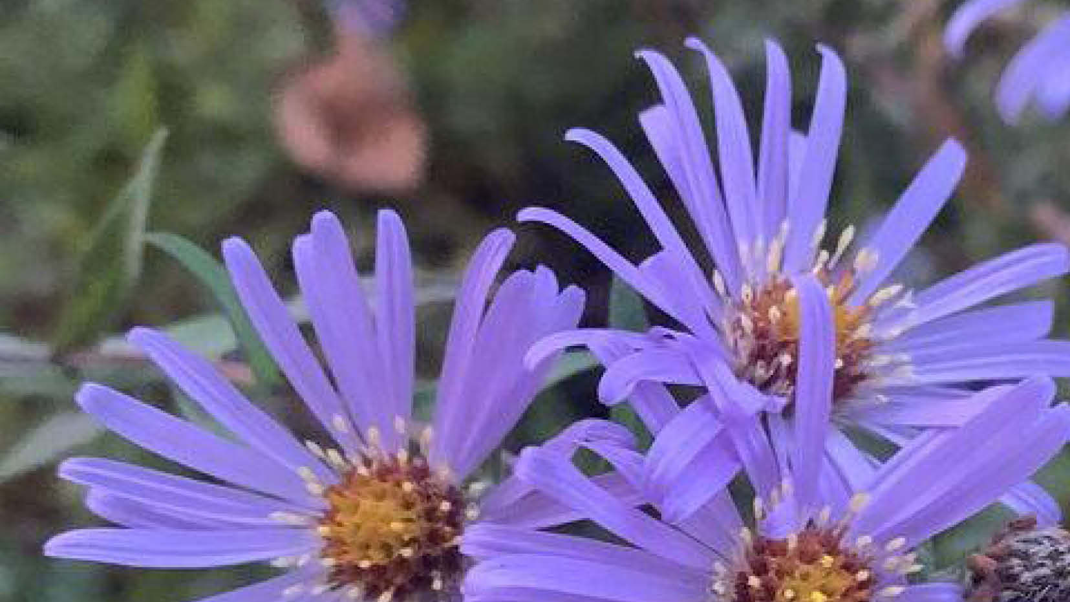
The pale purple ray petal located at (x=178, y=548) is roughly 0.2 cm across.
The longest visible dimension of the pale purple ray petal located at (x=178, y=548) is 1.5 cm.
